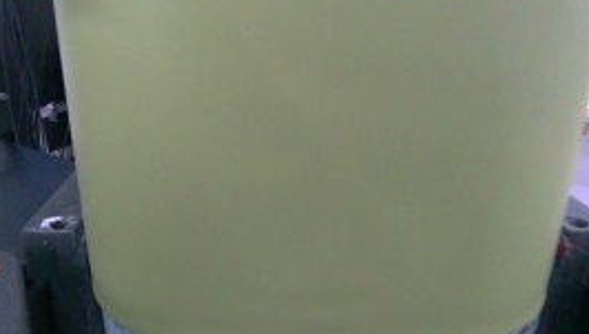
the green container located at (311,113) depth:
54 millimeters
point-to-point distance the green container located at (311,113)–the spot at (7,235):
208 millimeters
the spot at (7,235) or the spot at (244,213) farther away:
the spot at (7,235)
